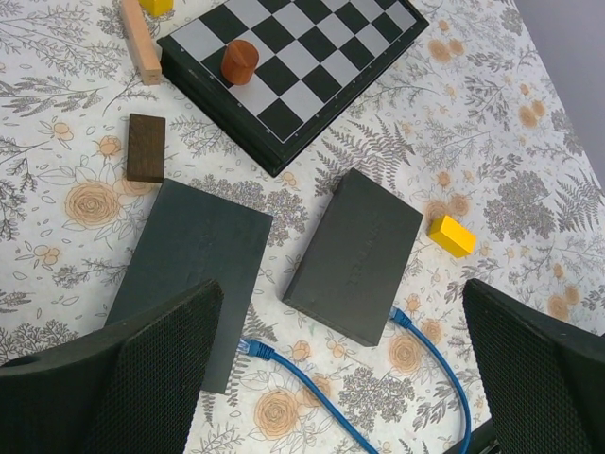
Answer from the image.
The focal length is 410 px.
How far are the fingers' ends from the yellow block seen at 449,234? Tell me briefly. Distance is 34.3 cm.
